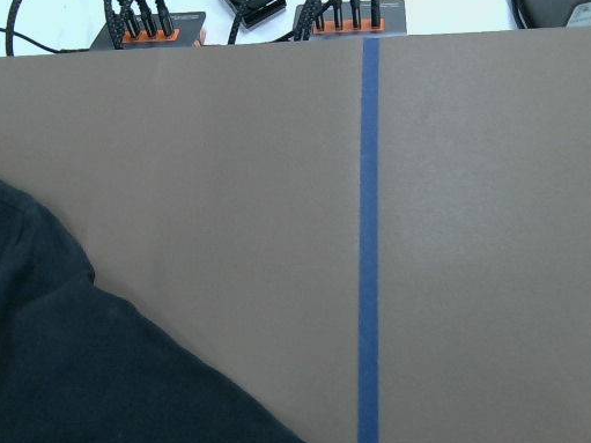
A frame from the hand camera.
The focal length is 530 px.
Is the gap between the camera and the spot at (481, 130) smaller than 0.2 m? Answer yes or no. No.
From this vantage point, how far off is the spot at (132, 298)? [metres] 0.297 m.
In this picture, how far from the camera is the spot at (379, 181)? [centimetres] 30.3 cm.
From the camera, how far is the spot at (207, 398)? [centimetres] 26.8 cm.
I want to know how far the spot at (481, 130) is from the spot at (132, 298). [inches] 8.6 in.
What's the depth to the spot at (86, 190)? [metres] 0.326 m.
